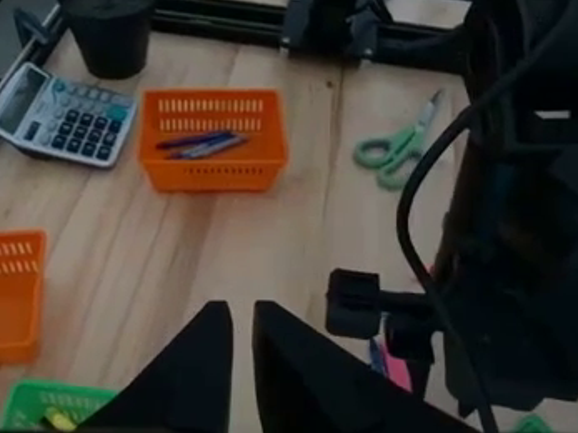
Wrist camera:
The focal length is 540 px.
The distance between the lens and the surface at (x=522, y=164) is 27.6 centimetres.
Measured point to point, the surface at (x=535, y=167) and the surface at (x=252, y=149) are 38.7 centimetres apart.
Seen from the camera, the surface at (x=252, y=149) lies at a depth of 62.4 centimetres.
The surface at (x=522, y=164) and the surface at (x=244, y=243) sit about 31.3 centimetres from each other.
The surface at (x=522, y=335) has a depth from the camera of 30.1 centimetres.
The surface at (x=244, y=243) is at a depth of 54.4 centimetres.
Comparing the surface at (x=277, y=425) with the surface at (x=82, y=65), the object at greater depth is the surface at (x=82, y=65).
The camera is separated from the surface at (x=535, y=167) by 27.6 centimetres.
